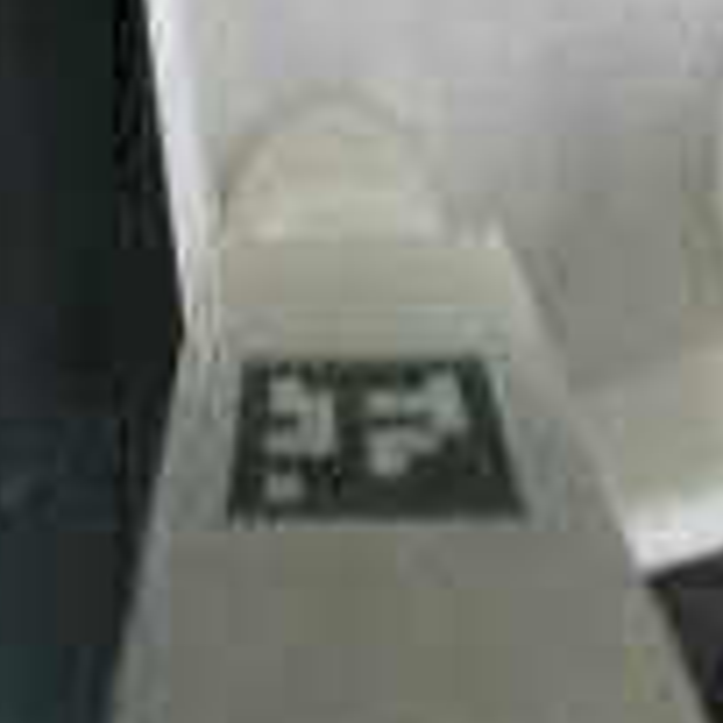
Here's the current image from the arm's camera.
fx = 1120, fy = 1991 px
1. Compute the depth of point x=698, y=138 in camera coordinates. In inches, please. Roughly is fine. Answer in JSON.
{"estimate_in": 6}
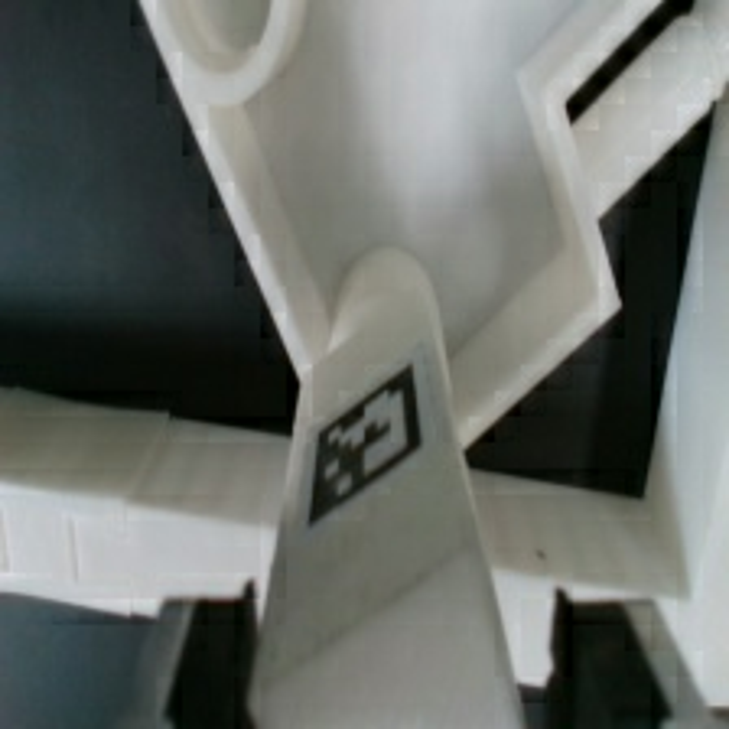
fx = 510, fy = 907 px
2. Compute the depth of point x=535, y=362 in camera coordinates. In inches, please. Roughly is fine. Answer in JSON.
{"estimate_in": 5}
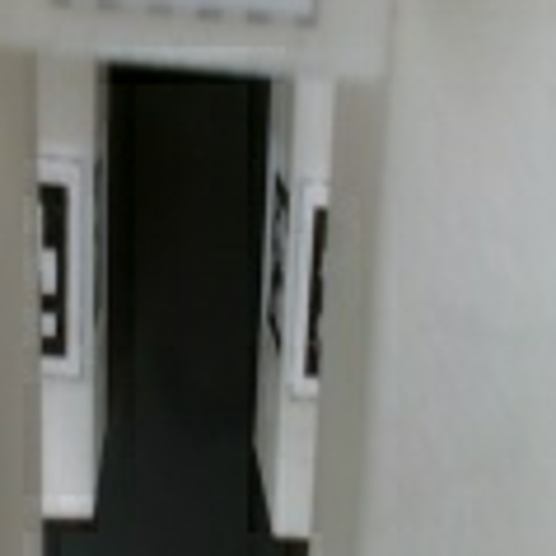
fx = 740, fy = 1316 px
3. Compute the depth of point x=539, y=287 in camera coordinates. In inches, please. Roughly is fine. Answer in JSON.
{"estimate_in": 3}
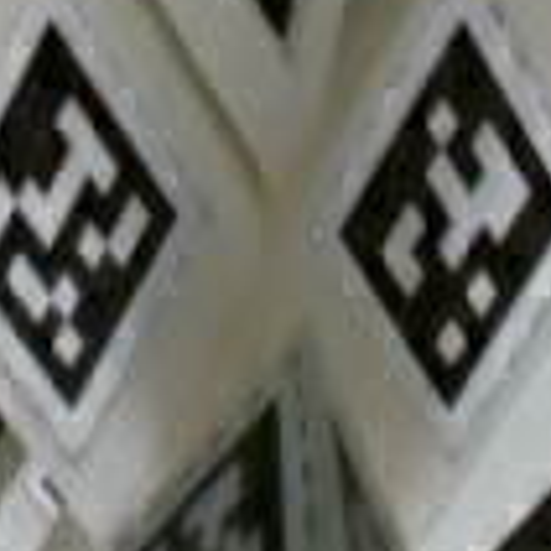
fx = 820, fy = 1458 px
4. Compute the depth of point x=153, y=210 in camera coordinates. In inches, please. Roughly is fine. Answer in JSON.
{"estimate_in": 4}
